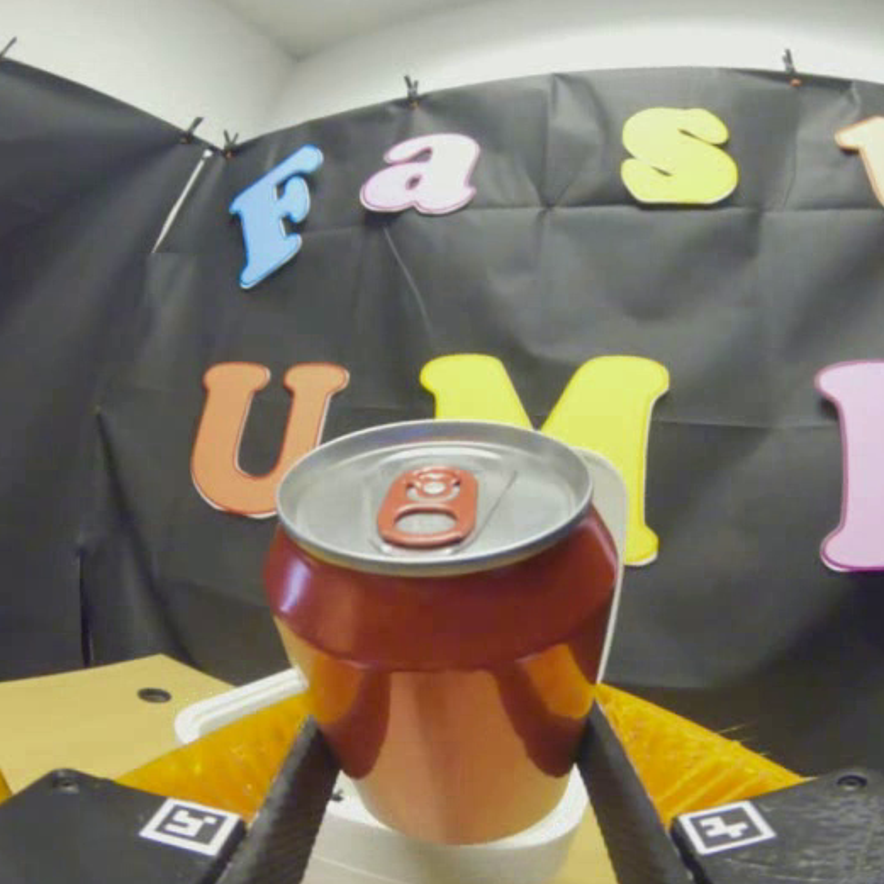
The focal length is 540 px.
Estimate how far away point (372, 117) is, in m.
0.978
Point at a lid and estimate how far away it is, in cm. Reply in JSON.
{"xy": [426, 499], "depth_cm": 9.0}
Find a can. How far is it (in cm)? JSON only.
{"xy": [440, 567], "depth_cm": 7.7}
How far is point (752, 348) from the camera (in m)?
0.636
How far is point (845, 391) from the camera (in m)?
0.557
